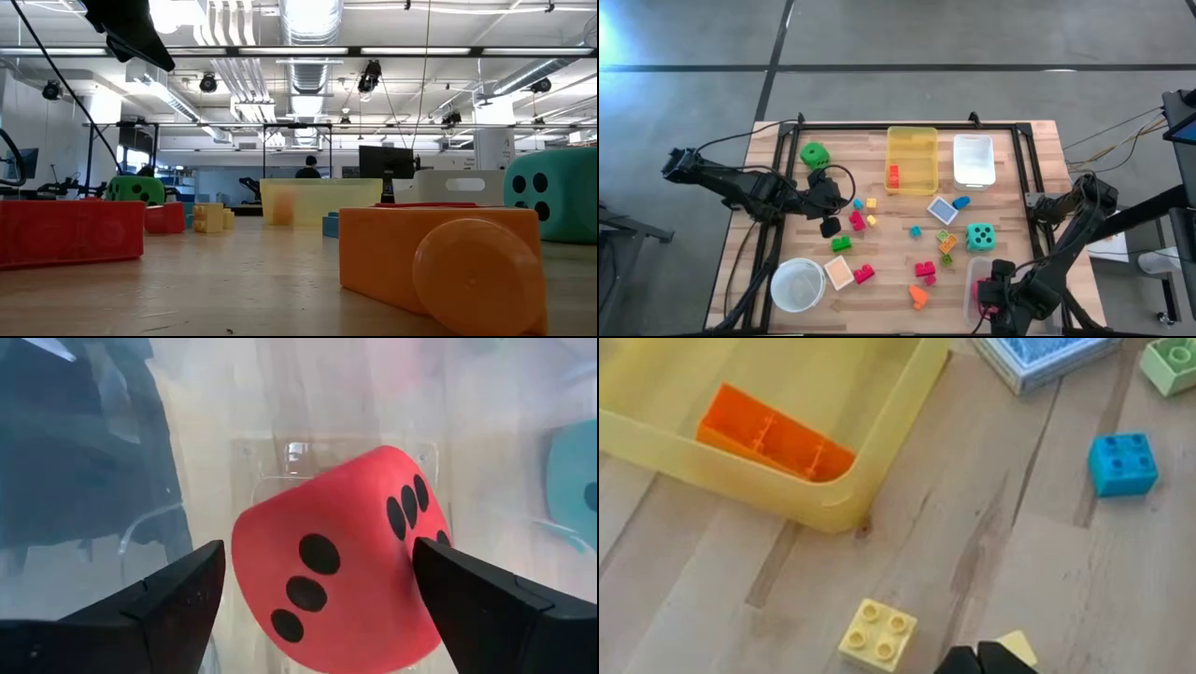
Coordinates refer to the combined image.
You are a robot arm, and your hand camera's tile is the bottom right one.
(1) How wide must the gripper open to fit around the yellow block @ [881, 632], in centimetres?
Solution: 3.1 centimetres
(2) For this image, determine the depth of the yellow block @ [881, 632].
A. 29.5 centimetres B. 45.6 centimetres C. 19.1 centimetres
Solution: A
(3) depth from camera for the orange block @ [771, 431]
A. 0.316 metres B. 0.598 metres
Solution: A
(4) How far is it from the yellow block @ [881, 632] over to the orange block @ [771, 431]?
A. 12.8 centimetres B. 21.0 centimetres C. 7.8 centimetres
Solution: A
